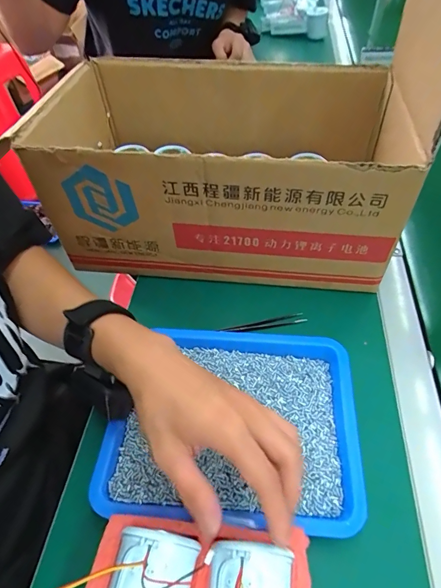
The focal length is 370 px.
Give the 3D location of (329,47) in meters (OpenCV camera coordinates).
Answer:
(0.291, -0.658, 0.988)

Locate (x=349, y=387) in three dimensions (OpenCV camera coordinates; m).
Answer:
(0.120, 0.087, 0.340)

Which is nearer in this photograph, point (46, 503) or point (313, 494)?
point (313, 494)

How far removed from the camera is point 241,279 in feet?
1.489

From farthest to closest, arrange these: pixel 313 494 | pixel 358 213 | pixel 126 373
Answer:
1. pixel 358 213
2. pixel 313 494
3. pixel 126 373

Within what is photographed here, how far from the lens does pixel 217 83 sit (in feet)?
1.613

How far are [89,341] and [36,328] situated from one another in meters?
0.091

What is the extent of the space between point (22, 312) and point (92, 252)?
125 mm

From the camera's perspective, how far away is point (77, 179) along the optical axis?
1.229ft

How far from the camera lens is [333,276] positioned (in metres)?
0.427

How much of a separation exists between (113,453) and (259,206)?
260 millimetres

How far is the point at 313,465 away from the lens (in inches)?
12.31

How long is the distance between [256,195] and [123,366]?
0.643ft

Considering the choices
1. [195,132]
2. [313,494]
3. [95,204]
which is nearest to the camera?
[313,494]

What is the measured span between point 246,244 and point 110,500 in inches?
10.59

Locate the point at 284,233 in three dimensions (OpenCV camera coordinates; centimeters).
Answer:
(6.7, -6.3, 38.5)

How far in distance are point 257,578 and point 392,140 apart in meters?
0.439

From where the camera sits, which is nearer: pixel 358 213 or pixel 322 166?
pixel 322 166

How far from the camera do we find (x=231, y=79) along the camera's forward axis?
0.476 m

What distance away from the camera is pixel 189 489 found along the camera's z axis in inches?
9.09

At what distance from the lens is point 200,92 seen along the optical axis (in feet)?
1.701

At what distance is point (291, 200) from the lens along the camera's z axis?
1.157ft

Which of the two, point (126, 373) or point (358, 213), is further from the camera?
point (358, 213)
